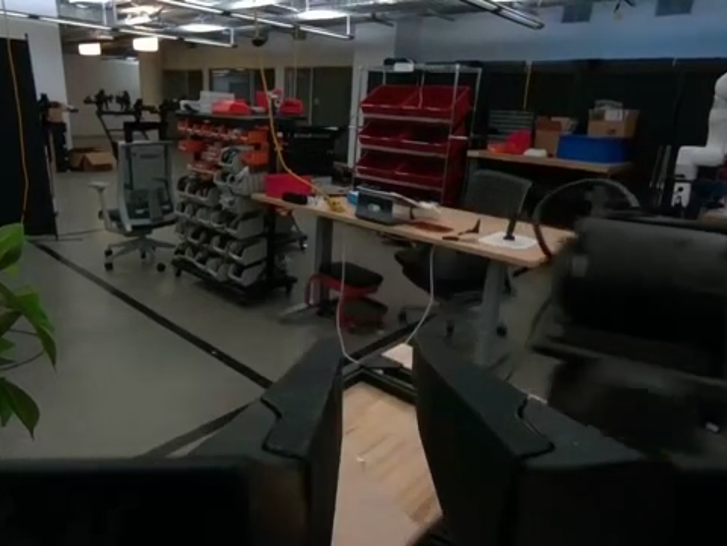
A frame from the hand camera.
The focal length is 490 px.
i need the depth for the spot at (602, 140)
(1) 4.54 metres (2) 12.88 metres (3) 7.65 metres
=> (1)
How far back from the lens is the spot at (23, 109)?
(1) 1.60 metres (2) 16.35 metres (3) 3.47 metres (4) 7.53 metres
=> (3)
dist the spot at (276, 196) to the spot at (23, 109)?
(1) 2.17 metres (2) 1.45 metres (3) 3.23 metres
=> (1)
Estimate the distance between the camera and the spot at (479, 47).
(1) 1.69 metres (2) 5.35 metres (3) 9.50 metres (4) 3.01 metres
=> (2)
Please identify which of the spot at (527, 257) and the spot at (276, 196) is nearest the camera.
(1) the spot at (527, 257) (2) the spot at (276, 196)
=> (1)
